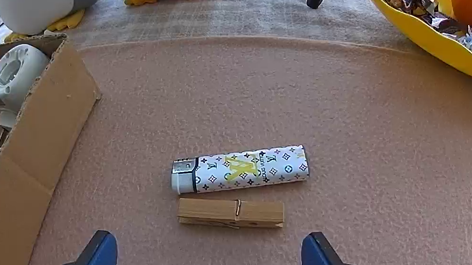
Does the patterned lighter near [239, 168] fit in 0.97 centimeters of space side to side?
no

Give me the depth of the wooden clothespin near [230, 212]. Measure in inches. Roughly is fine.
6 inches or so.

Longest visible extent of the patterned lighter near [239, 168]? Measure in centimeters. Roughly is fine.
8 centimeters end to end.

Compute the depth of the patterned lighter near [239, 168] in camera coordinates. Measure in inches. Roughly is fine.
Approximately 7 inches.

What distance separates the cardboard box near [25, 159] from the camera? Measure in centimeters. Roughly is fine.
Somewhere near 16 centimeters.

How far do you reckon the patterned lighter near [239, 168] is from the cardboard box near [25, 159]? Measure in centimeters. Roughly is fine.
Approximately 13 centimeters.

